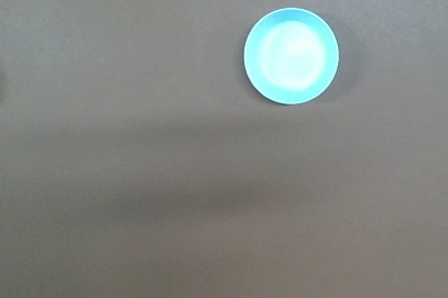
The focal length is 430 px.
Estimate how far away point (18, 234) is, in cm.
65.5
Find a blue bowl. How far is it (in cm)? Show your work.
Position in the image: (290, 45)
Edges: (291, 8), (291, 103)
Size in the image = 103 − 8 = 95 px
Physical size ≈ 12.2 cm
Depth = focal length × physical size / size in the image = 430 × 12.2 / 95 = 55.2 cm
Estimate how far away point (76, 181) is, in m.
0.632
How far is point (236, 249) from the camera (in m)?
0.644
